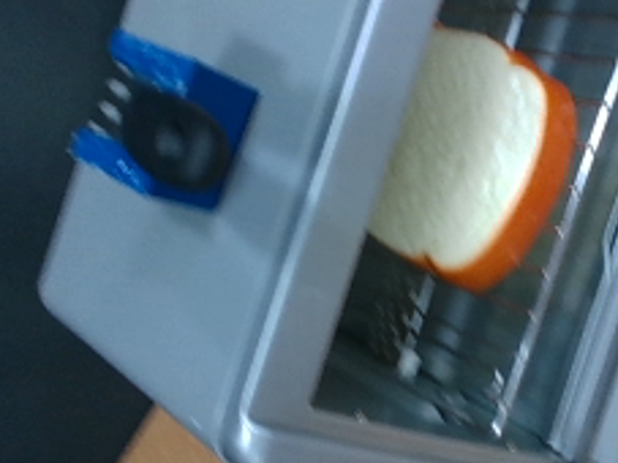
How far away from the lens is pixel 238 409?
292 millimetres

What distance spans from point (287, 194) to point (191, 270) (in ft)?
0.194

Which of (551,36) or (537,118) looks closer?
(537,118)

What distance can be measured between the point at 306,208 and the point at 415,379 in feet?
0.539

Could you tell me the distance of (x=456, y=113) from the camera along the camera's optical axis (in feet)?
1.197

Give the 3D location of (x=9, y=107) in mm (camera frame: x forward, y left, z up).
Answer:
(588, 205, 85)

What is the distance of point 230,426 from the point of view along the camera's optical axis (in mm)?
293

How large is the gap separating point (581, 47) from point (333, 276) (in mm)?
191

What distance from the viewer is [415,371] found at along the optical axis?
44.6cm

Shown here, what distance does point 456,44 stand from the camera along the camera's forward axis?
0.374 metres

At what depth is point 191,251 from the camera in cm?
33.3

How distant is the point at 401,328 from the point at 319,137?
0.191 metres

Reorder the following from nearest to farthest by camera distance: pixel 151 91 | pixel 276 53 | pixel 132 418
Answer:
pixel 151 91, pixel 276 53, pixel 132 418

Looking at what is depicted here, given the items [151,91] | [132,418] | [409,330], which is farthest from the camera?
[132,418]

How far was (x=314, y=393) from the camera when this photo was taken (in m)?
0.322

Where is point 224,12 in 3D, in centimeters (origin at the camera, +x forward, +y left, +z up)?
(35.1, 3.5, 9.1)

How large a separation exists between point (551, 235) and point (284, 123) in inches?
4.89

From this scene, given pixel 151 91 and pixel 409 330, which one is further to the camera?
pixel 409 330

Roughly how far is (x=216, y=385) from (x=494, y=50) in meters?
0.183

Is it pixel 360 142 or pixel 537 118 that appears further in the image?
pixel 537 118

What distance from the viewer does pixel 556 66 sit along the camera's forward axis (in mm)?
404

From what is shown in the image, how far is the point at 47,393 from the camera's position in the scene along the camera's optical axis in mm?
732

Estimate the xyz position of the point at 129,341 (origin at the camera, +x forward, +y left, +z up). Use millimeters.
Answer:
(356, 75, -46)
